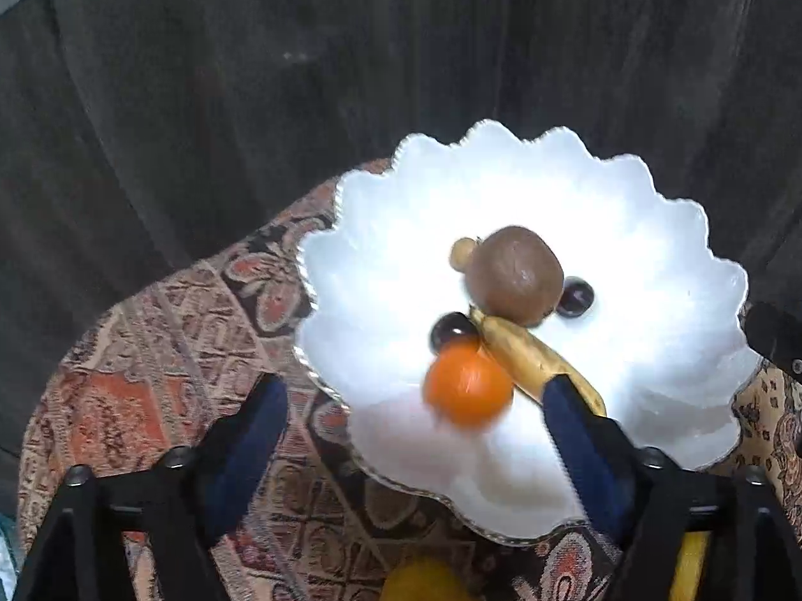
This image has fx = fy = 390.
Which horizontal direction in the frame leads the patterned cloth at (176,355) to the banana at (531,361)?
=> right
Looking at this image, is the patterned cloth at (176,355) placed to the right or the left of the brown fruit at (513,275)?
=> left
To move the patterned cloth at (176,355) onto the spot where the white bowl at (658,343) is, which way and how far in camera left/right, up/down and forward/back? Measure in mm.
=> 339 right; 10 up; 11 back
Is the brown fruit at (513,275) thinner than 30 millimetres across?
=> No.
